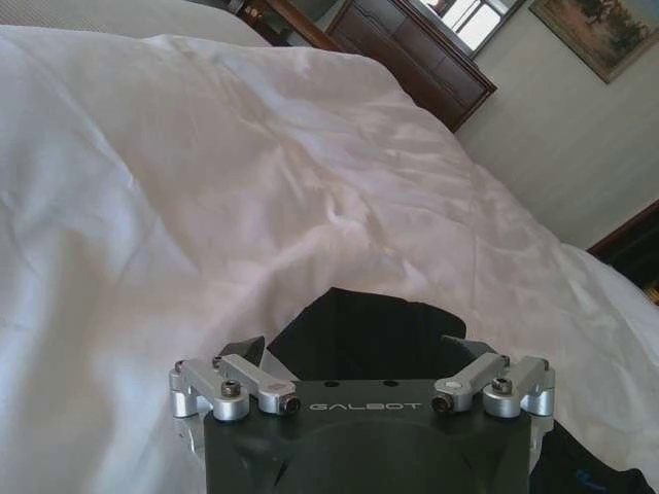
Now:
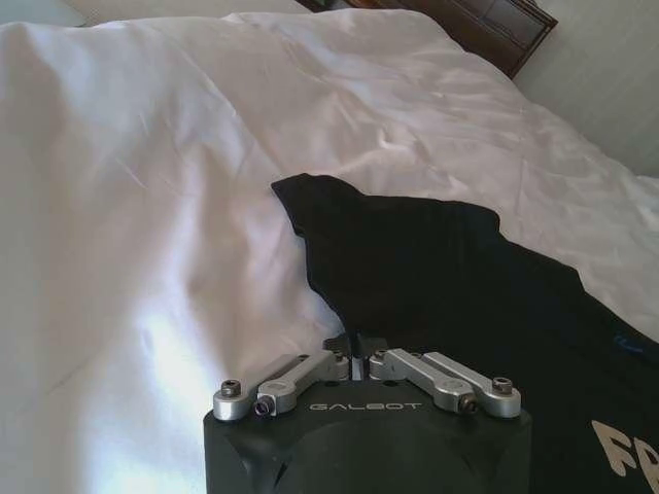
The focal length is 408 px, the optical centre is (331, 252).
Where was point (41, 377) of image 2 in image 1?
out of view
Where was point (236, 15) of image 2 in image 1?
[166, 38]
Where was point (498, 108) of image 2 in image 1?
[449, 172]
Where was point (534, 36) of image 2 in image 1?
[476, 98]
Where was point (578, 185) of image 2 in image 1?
[522, 262]
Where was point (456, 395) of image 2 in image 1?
moved
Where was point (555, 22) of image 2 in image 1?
[495, 88]
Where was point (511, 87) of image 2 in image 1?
[458, 148]
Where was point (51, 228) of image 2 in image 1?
out of view
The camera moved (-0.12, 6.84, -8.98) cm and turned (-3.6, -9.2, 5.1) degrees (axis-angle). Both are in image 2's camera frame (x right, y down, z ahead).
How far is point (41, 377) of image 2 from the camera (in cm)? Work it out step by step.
In image 1: out of view, so can't triangulate
Depth by eye ≈ 16.7 cm
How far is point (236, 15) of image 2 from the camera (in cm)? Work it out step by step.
In image 1: (166, 38)
Lens distortion: small
With the camera's turn undone = (166, 38) rotated by (3.6, 9.2, -5.1) degrees = (215, 30)
Parallax in x = 215 − 236 = -21 px
Pixels from centre = 215 − 331 = -116 px
Depth = (focal length × move right − pixels from centre × move ahead) ÷ parallax = (408 × (-0.12) − (-116) × (-8.98)) ÷ (-21) = (-48.96 − 1041.68) ÷ (-21) = -1090.64 ÷ (-21) = 51.9 cm
